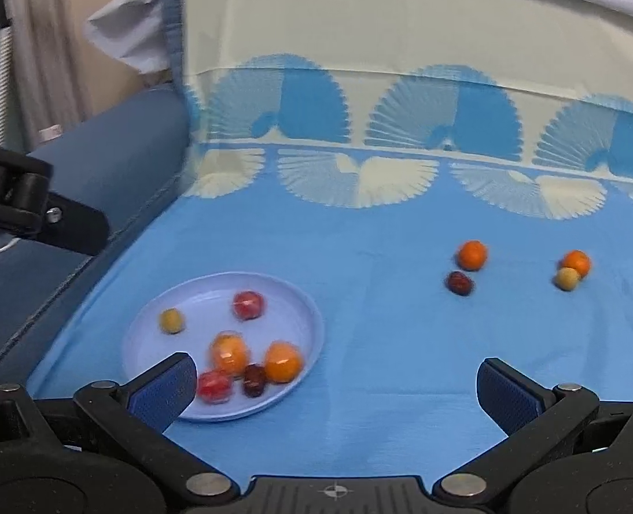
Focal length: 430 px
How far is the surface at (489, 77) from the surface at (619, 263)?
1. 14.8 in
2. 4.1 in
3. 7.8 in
1
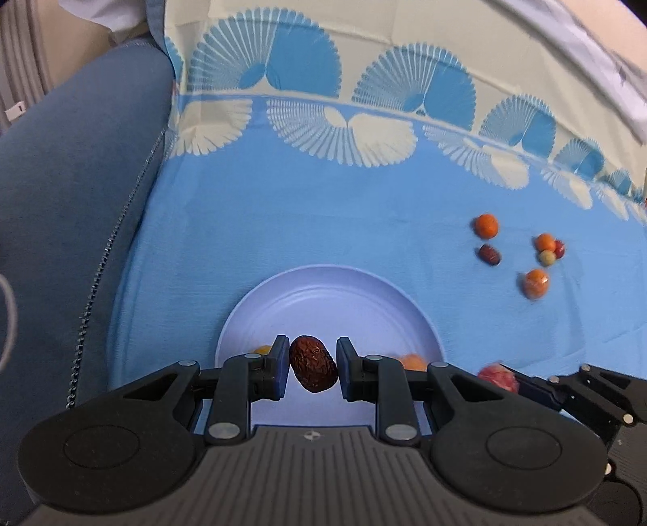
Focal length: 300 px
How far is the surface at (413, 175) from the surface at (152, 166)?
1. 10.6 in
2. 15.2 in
2
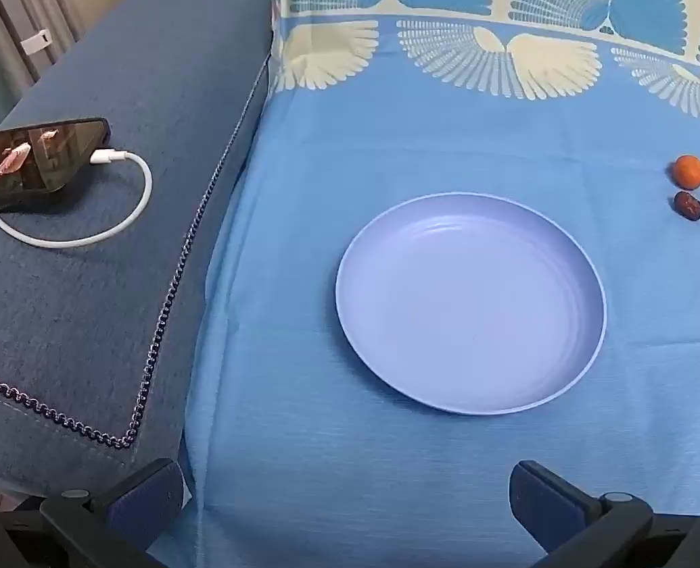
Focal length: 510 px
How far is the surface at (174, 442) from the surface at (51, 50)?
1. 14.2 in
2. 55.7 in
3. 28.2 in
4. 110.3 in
3
